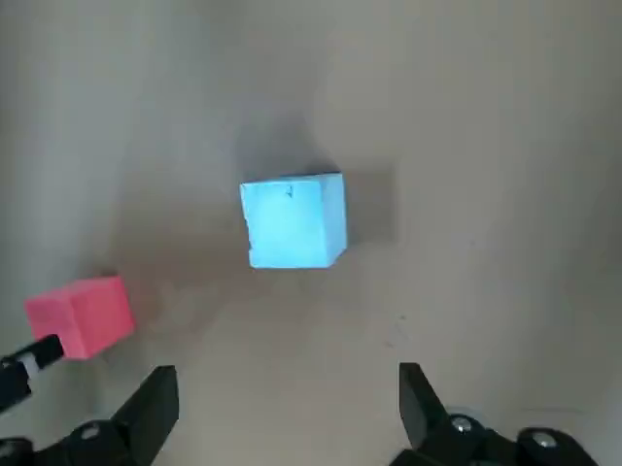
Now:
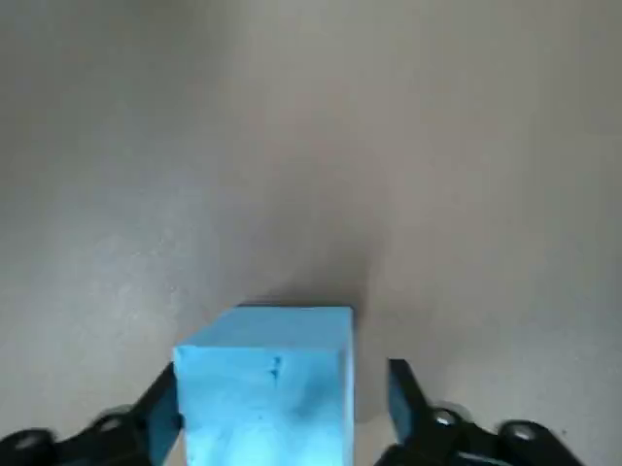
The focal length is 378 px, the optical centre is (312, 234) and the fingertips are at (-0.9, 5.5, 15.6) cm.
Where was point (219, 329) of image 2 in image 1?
[264, 181]
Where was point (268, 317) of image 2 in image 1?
[291, 178]
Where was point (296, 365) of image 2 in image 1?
[300, 190]
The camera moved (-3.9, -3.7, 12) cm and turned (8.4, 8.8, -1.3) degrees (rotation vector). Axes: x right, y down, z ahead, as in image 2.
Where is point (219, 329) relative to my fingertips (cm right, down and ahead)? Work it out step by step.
Same point in image 1: (264, 181)
Lens distortion: small
With the camera's turn undone = (264, 181) rotated by (-8.4, -8.8, 1.3) degrees = (205, 234)
Parallax in y = 234 - 329 = -95 px
Pixels from centre = 234 - 234 = 0 px
Depth = (focal length * move down - pixels from centre * move ahead) / parallax = (378 * (-3.7) - 0 * 12) / (-95) = (-1398.6 - 0) / (-95) = -1398.6 / (-95) = 14.7 cm
Right of the camera = (x - centre x) * depth / focal length = (219 - 312) * 14.7 / 378 = -3.6 cm
Down from the camera = (y - centre y) * depth / focal length = (329 - 234) * 14.7 / 378 = 3.7 cm
Offset = (right, down, depth) - fingertips = (-3.6, 3.7, 14.7) - (-0.9, 5.5, 15.6) = (-2.7, -1.8, -0.9) cm
Between the fingers? no
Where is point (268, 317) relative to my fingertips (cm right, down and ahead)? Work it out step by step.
Same point in image 1: (291, 178)
Lens distortion: small
With the camera's turn undone = (291, 178) rotated by (-8.4, -8.8, 1.3) degrees = (233, 232)
Parallax in y = 232 - 317 = -85 px
Pixels from centre = 232 - 234 = -2 px
Depth = (focal length * move down - pixels from centre * move ahead) / parallax = (378 * (-3.7) - (-2) * 12) / (-85) = (-1398.6 - (-24)) / (-85) = -1374.6 / (-85) = 16.2 cm
Right of the camera = (x - centre x) * depth / focal length = (268 - 312) * 16.2 / 378 = -1.9 cm
Down from the camera = (y - centre y) * depth / focal length = (317 - 234) * 16.2 / 378 = 3.6 cm
Offset = (right, down, depth) - fingertips = (-1.9, 3.6, 16.2) - (-0.9, 5.5, 15.6) = (-1.0, -1.9, 0.6) cm
Between the fingers? maybe
